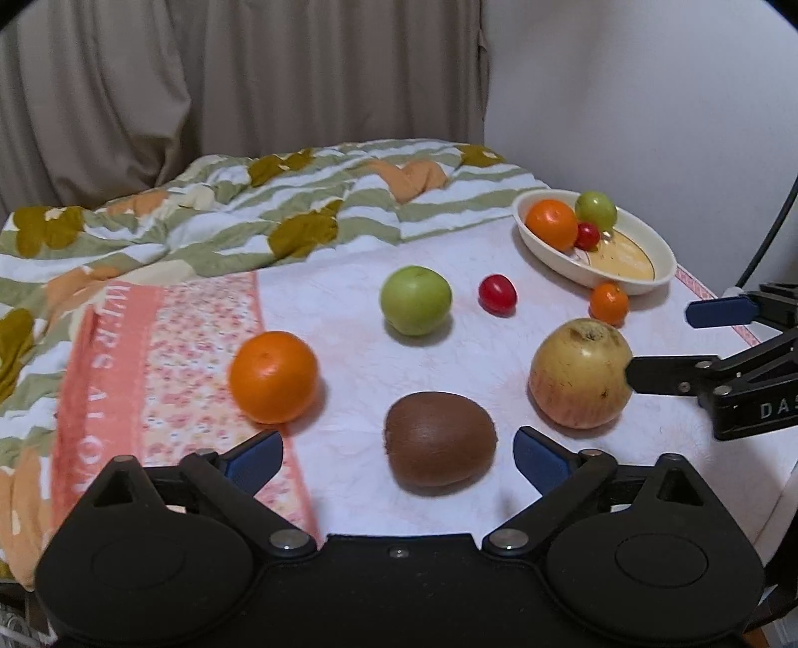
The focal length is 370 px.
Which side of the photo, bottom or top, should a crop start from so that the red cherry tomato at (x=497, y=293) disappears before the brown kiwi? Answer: Top
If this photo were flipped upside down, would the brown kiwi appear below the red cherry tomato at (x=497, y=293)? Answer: No
